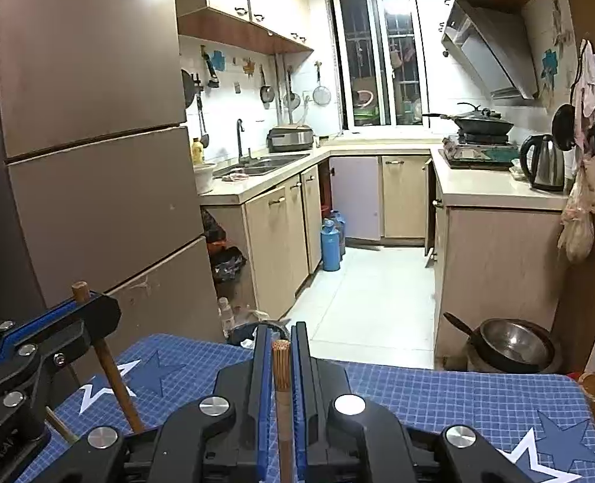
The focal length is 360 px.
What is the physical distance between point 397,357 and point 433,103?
86.48 inches

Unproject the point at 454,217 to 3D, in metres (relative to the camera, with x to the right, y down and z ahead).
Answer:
(0.555, -0.083, 1.201)

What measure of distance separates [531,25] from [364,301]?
1.81 metres

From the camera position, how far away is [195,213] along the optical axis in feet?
3.46

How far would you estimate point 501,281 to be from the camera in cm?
122.0

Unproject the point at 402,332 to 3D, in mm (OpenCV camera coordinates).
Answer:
(538, 463, 1776)

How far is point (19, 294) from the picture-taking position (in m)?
0.68

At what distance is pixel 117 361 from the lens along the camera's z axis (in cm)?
57.4

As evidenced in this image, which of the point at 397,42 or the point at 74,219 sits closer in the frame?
the point at 74,219

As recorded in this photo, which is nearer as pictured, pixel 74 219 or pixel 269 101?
pixel 74 219

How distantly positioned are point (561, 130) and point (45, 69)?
1363mm

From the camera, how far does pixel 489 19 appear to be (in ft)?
4.46

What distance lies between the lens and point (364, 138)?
292.1 centimetres

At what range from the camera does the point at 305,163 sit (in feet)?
7.32

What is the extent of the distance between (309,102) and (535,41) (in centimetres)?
205.9

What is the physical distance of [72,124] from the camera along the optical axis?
0.64 metres

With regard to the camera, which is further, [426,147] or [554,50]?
[426,147]

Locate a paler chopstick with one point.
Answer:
(285,439)
